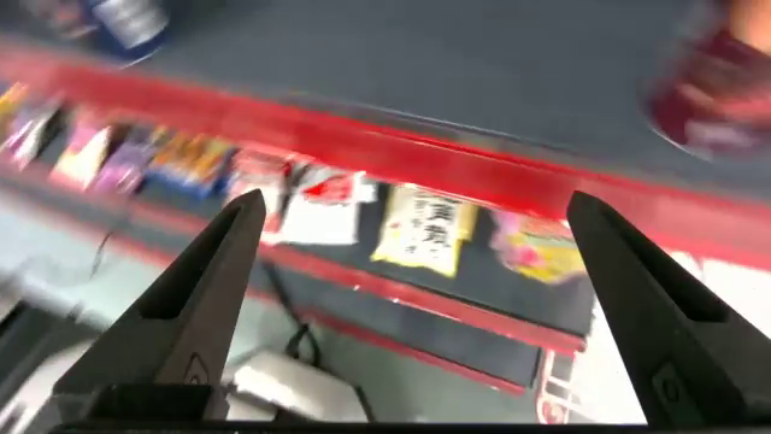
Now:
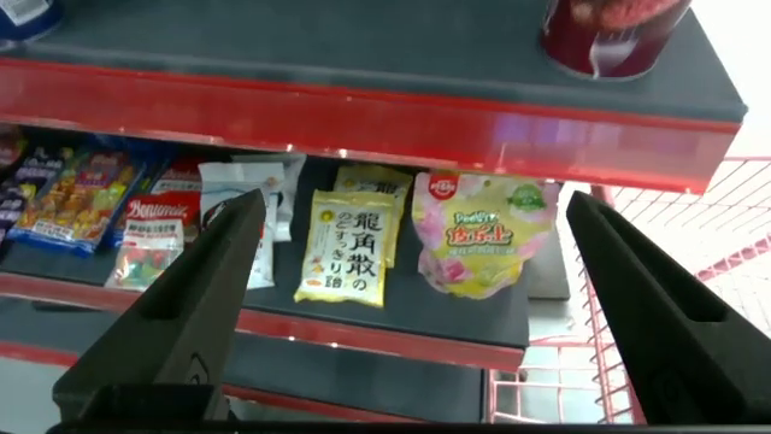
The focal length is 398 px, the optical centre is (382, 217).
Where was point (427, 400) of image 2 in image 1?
[484, 354]
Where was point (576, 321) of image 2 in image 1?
hidden
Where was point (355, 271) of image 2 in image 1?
[431, 241]
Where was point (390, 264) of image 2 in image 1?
[466, 236]
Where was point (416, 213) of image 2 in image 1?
hidden
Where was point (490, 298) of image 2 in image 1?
[558, 285]
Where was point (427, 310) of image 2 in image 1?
[493, 286]
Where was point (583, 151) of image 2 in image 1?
[658, 219]
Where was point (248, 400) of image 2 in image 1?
[327, 325]
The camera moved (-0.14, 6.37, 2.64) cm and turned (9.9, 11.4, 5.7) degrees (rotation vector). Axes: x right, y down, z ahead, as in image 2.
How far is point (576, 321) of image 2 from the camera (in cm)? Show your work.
Match in image 1: hidden, so can't triangulate
Depth by eye ~ 104.8 cm
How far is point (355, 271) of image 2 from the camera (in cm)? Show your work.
Match in image 1: (431, 241)
Lens distortion: small
Without the rotation = (431, 241) rotated by (-9.9, -11.4, -5.7) degrees = (357, 310)
Disparity in y = 310 - 271 = 39 px
Pixels from centre = 310 - 217 = 93 px
Depth = (focal length * move down - pixels from centre * move ahead) / disparity = (398 * 6.37 - 93 * 2.64) / 39 = (2535.26 - 245.52) / 39 = 2289.74 / 39 = 58.7 cm
